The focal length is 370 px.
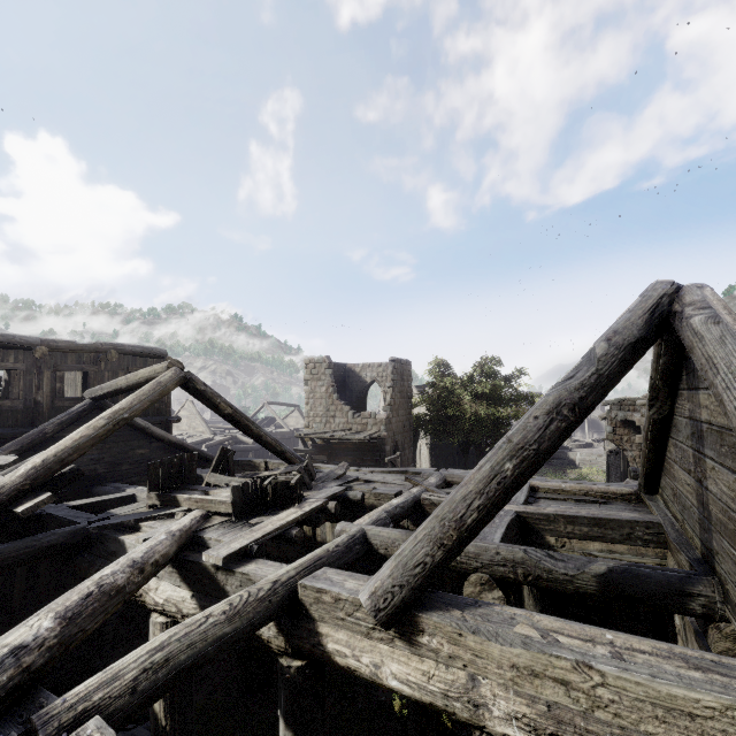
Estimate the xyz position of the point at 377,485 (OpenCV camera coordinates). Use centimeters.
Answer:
(25, 300, 935)

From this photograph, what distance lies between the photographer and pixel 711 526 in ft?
12.7

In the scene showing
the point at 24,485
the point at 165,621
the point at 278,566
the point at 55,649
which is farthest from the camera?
the point at 24,485

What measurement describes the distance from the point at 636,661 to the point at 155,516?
6867 millimetres

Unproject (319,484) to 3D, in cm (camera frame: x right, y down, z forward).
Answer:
(-114, 271, 855)

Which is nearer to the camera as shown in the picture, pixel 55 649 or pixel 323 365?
pixel 55 649

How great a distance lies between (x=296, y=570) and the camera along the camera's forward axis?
4562 mm

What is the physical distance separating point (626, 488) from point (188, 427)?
35.5 metres

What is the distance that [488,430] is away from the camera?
26484mm

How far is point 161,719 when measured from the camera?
5.06m

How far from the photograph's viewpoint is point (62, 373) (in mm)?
12633

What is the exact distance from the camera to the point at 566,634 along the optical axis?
3.15 m

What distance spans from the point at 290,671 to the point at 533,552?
3187 mm

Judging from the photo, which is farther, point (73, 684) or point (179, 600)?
point (73, 684)

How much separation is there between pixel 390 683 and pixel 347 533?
2.28m

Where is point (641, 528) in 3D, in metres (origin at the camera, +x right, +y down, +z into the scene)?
(4.34, 2.55, 5.85)

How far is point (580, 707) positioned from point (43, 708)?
385 centimetres

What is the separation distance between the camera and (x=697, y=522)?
14.5 feet

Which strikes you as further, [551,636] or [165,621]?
[165,621]

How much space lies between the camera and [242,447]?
105 ft

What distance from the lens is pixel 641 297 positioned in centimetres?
413

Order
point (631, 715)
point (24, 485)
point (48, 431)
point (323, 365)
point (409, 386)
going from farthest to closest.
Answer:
point (409, 386) > point (323, 365) > point (48, 431) > point (24, 485) > point (631, 715)

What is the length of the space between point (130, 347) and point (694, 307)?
55.1ft
